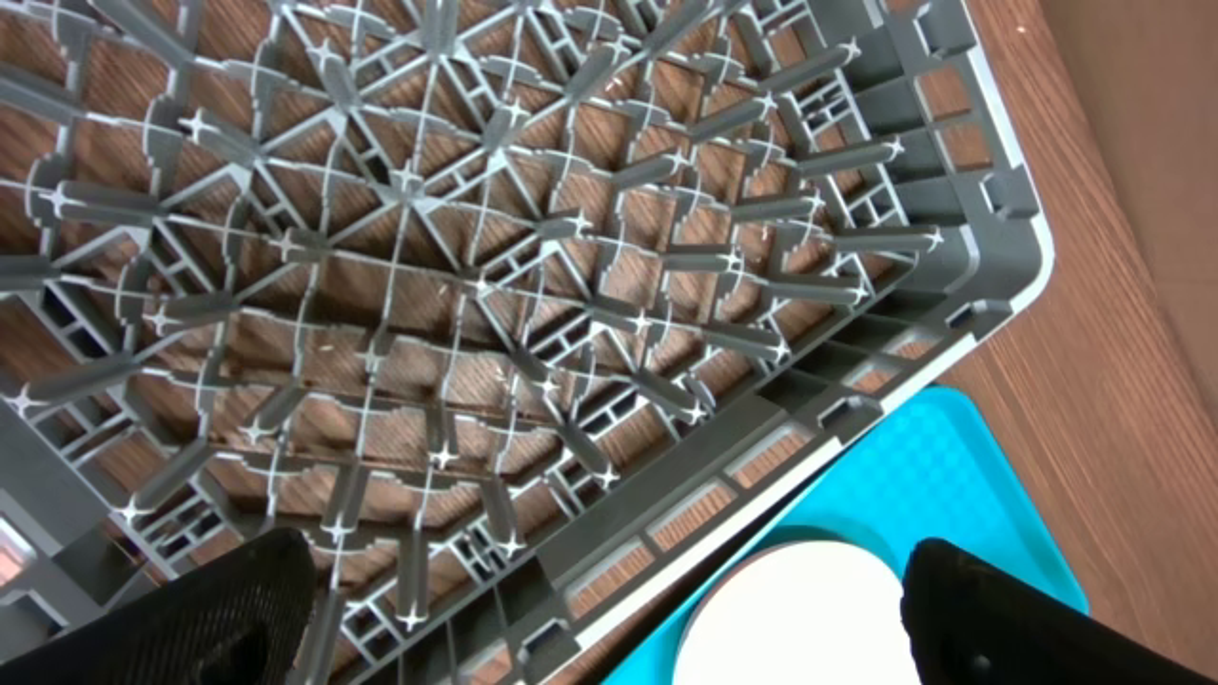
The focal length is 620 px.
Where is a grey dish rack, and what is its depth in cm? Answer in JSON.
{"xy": [868, 115], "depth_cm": 37.9}
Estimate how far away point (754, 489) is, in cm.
30.4
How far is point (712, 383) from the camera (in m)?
0.39
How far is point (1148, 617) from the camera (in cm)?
55.9
